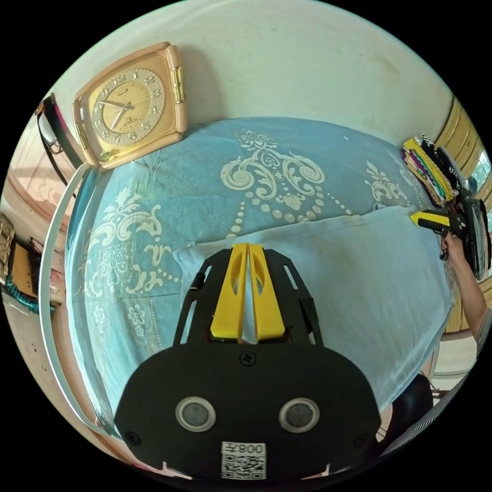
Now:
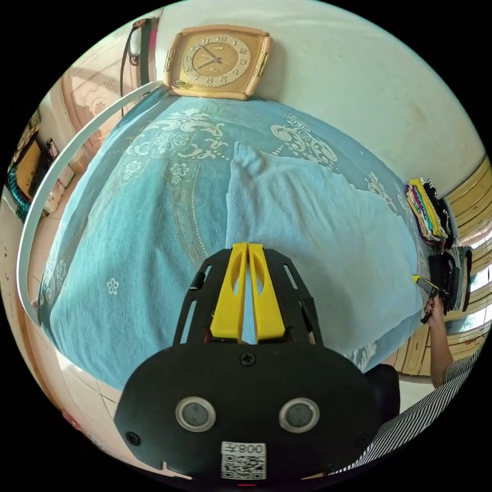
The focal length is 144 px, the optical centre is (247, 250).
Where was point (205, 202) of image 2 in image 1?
hidden
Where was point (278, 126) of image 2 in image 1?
[231, 165]
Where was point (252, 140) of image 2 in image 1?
[199, 219]
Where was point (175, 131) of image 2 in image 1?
[113, 245]
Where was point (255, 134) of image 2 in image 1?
[202, 203]
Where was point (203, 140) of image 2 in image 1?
[143, 252]
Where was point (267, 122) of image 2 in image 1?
[214, 167]
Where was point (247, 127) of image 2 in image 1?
[189, 195]
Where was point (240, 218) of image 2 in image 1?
hidden
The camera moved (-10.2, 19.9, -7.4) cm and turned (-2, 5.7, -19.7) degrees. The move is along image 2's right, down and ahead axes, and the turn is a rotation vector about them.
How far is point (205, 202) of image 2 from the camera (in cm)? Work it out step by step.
Match in image 1: hidden, so can't triangulate
Depth ~ 23.9 cm
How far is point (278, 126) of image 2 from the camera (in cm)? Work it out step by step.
Match in image 1: (231, 165)
Lens distortion: too large to triangulate
Depth ~ 38.0 cm
